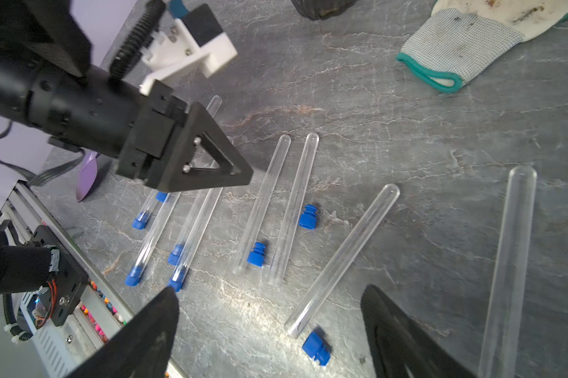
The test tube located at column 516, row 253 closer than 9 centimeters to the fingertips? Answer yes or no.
No
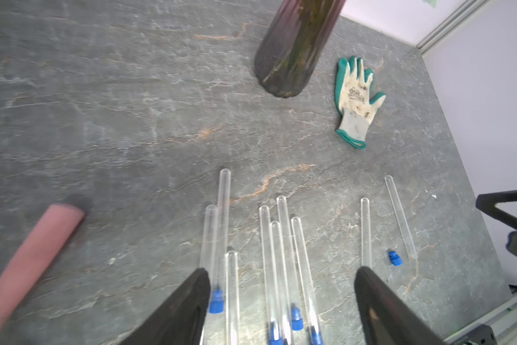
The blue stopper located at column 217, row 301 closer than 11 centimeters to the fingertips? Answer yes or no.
No
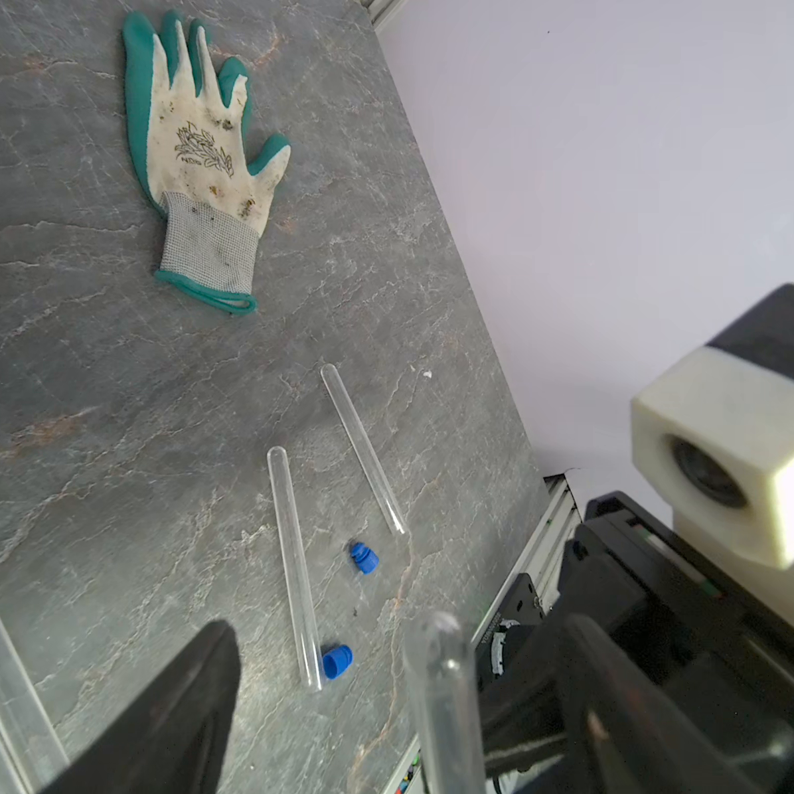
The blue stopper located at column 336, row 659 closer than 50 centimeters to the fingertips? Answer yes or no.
Yes
